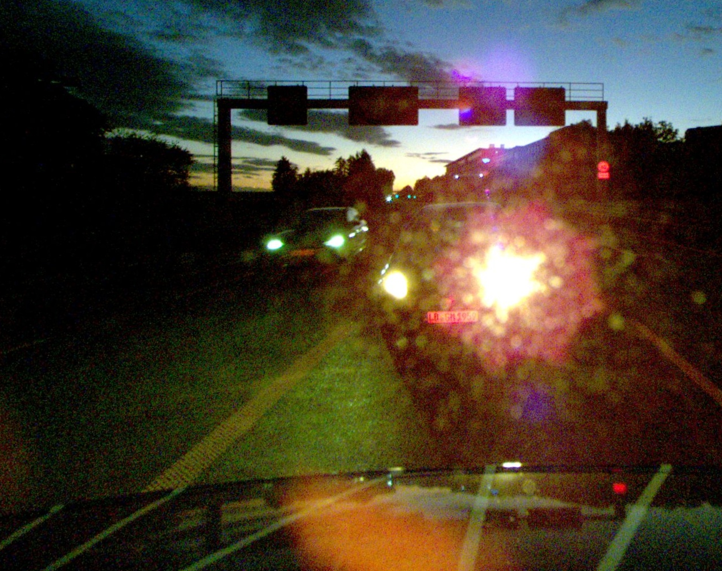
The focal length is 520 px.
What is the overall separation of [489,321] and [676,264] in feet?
25.4

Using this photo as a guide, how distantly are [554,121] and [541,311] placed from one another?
24.1 metres

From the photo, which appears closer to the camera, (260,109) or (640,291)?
(640,291)

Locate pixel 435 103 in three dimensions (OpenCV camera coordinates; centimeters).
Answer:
(391, -1005, 2798)

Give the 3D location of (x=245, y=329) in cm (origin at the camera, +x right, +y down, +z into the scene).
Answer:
(-151, 57, 786)

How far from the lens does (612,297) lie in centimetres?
772

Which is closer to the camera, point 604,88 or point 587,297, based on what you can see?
point 587,297

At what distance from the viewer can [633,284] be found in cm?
852

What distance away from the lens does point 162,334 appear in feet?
26.2

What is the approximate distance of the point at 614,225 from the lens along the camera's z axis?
888 inches

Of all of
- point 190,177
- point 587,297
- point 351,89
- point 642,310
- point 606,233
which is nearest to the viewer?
point 642,310

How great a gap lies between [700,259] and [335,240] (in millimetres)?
8528

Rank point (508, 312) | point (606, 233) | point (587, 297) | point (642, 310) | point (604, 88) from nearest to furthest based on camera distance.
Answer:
point (508, 312) < point (642, 310) < point (587, 297) < point (606, 233) < point (604, 88)

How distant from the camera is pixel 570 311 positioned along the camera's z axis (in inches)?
276

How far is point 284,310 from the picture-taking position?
29.5 ft

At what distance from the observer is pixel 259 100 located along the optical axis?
1180 inches

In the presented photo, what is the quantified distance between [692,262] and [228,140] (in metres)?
26.3

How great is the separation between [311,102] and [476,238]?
2502 cm

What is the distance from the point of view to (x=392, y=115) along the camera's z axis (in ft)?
96.8

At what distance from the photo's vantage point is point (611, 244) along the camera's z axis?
14875 mm

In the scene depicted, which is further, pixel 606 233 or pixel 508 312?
pixel 606 233

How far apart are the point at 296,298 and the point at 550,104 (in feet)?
74.1

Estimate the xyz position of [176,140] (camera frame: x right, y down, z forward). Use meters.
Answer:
(-9.22, -7.49, 28.89)
